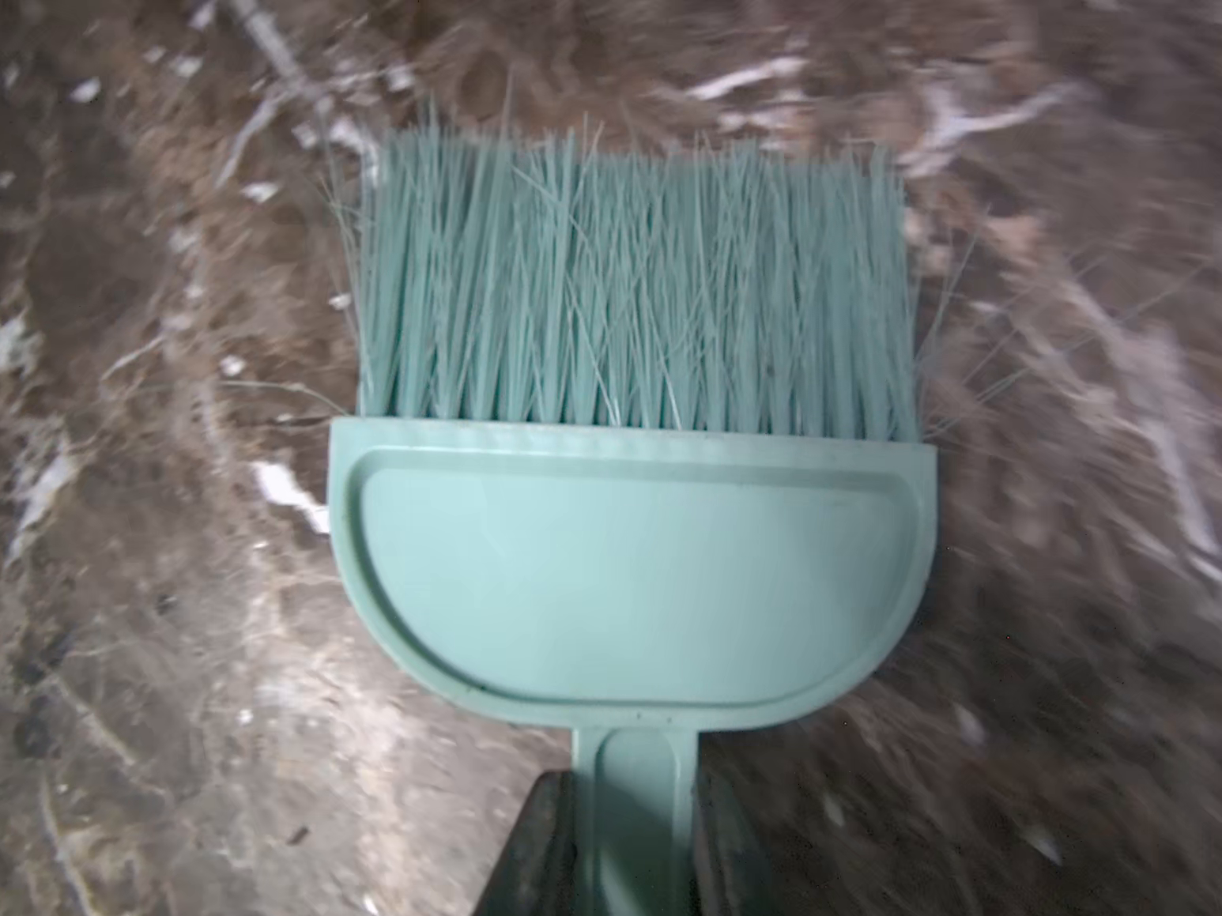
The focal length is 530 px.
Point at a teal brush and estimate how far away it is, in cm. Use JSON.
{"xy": [635, 482], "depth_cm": 10.5}
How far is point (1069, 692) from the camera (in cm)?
13.6
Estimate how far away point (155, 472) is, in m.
0.142
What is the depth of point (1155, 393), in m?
0.157
